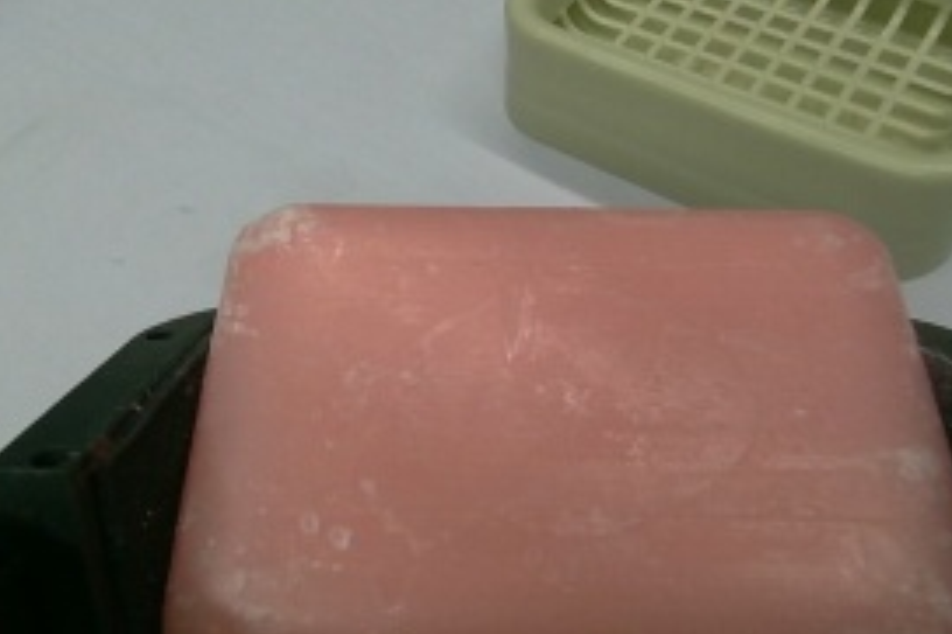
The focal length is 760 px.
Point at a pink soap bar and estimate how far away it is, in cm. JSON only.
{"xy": [575, 488], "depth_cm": 6.9}
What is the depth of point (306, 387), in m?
0.075
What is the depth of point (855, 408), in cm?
7.3
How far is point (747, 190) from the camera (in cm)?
17.8
